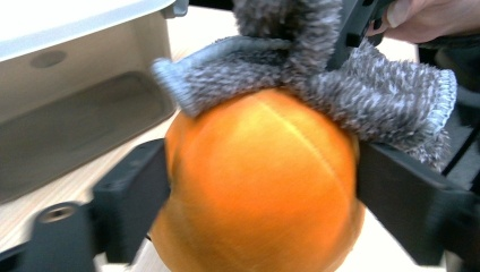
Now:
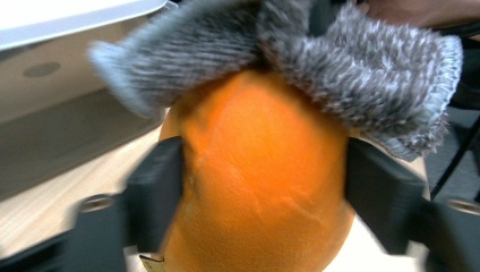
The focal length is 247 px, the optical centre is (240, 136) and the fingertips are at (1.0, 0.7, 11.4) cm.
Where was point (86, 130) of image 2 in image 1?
[101, 122]
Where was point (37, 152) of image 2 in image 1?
[56, 144]
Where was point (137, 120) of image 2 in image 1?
[151, 111]
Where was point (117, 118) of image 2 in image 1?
[131, 109]
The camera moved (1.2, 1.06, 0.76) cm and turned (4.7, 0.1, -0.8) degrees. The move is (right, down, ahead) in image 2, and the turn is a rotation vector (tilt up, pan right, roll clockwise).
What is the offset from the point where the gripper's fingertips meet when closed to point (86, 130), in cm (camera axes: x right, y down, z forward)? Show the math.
Same point in image 1: (101, 122)
Lens distortion: small
Corrected for the turn = (101, 122) rotated by (-4.7, -0.1, 0.8) degrees = (101, 140)
Shift in x = 101 - 86 = 15 px
Pixels from centre = 101 - 240 = -139 px
Depth = (focal length * move right - pixels from centre * move ahead) / shift = (247 * 1.2 - (-139) * 0.76) / 15 = (296.4 - (-105.64)) / 15 = 402.04 / 15 = 26.8 cm
Right of the camera = (x - centre x) * depth / focal length = (86 - 240) * 26.8 / 247 = -16.7 cm
Down from the camera = (y - centre y) * depth / focal length = (130 - 136) * 26.8 / 247 = -0.7 cm
From the fingertips = (right, down, depth) - fingertips = (-16.7, -0.7, 26.8) - (1.0, 0.7, 11.4) = (-17.7, -1.4, 15.4) cm
Between the fingers? no
